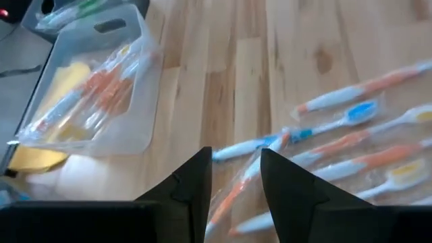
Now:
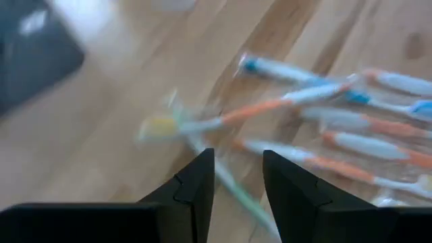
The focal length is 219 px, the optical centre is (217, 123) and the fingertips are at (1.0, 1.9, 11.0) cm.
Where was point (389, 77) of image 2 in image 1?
[319, 101]
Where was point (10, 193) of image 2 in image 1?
out of view
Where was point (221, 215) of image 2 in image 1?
out of view
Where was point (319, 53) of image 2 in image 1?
[256, 116]
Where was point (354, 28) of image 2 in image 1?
[270, 77]
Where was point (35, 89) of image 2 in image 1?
out of view
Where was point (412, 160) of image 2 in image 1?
[370, 164]
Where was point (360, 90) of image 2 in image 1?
[299, 130]
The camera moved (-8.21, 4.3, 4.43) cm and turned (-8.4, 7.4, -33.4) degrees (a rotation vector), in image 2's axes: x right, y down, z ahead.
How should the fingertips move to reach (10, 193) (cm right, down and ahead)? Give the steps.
In image 1: out of view, so can't triangulate
Estimated depth ≈ 16.8 cm
Right of the camera ≈ -16.1 cm
Down from the camera ≈ 5.4 cm
Offset = (right, down, depth) - fingertips = (-16.1, 5.4, 16.8) - (1.0, 1.9, 11.0) = (-17.1, 3.5, 5.8) cm
Between the fingers? no
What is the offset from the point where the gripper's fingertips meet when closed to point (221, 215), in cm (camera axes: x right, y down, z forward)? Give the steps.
In image 1: out of view, so can't triangulate
Estimated depth ≈ 17.0 cm
Right of the camera = (x - centre x) * depth / focal length = (221 - 217) * 17.0 / 219 = 0.3 cm
Down from the camera = (y - centre y) * depth / focal length = (215 - 123) * 17.0 / 219 = 7.1 cm
Offset = (right, down, depth) - fingertips = (0.3, 7.1, 17.0) - (1.0, 1.9, 11.0) = (-0.7, 5.2, 6.0) cm
Between the fingers? no
